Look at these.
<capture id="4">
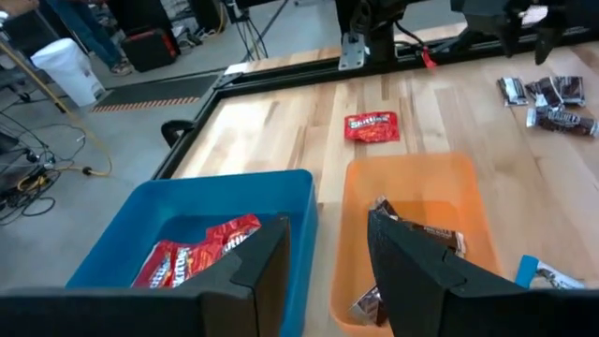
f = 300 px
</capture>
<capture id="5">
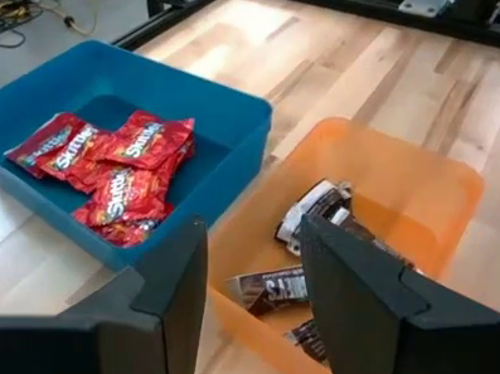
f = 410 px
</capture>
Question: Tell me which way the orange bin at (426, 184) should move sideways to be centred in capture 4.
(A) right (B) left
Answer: B

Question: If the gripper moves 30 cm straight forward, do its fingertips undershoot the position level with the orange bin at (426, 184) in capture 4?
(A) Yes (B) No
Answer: B

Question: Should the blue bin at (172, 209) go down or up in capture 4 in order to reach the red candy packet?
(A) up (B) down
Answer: A

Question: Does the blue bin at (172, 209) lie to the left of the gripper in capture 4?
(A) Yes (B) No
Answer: A

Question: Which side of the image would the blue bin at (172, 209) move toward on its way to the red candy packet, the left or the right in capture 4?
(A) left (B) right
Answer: B

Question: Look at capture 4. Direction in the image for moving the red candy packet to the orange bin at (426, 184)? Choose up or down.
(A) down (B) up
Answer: A

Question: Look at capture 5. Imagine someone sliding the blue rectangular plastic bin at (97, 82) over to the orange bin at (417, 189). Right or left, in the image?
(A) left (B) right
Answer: B

